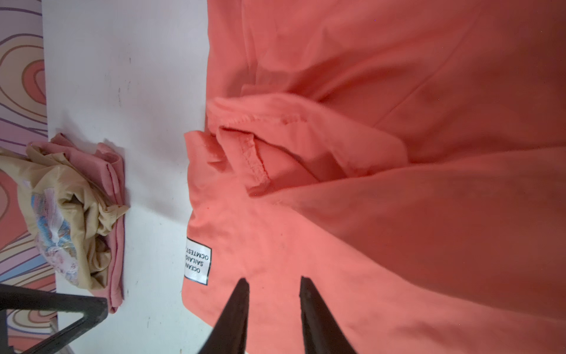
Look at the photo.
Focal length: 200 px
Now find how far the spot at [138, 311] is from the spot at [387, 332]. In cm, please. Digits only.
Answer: 32.1
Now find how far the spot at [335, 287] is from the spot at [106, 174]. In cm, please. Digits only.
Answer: 30.1
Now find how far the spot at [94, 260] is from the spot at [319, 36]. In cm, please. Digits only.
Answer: 37.1
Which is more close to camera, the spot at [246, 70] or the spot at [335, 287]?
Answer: spot at [335, 287]
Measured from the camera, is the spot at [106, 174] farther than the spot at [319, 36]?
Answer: Yep
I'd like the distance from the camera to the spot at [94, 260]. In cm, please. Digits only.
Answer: 27.7
